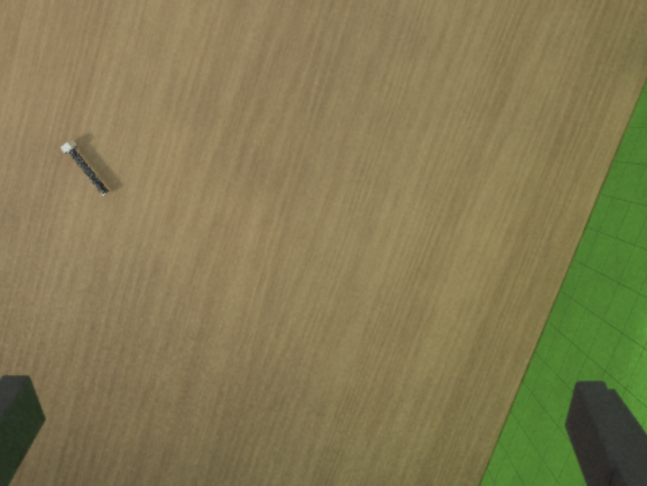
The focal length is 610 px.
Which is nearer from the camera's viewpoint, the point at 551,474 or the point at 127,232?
the point at 127,232

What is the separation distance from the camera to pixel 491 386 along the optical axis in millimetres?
226

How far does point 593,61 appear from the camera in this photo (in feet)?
0.671

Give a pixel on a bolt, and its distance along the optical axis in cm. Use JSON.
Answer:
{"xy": [82, 165], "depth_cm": 20.7}

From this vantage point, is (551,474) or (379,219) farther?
(551,474)

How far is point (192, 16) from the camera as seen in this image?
20.2cm

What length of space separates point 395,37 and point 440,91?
0.92 inches

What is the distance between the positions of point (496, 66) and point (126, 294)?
151mm

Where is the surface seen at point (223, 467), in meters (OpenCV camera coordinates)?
(-0.038, 0.084, 0.232)

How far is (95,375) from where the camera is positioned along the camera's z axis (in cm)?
22.5

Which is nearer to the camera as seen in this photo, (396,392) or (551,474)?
(396,392)

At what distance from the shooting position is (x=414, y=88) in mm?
206

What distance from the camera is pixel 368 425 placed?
0.229 meters

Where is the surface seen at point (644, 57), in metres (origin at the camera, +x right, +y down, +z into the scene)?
(0.109, -0.063, 0.204)

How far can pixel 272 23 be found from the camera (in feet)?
0.664

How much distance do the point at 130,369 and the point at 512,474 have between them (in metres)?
0.255

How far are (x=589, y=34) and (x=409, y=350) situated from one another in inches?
4.93

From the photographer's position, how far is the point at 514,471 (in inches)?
14.56
